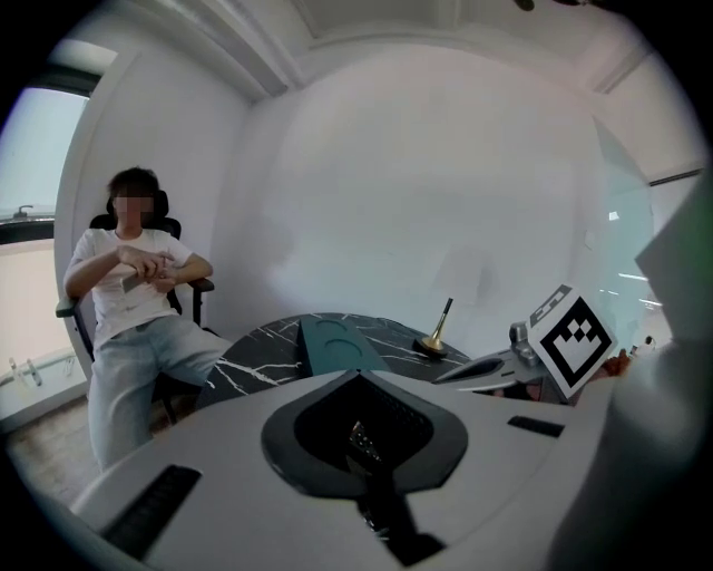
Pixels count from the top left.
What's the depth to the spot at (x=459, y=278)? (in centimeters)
It's 48.3 centimeters away.
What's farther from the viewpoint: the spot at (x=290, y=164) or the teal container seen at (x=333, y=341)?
Looks like the spot at (x=290, y=164).
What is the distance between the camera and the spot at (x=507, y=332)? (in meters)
The depth is 0.620 meters.
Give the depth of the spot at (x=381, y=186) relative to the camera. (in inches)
It's roughly 26.5 inches from the lens.
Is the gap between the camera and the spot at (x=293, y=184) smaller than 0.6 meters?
No
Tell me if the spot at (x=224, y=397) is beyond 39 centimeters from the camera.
No
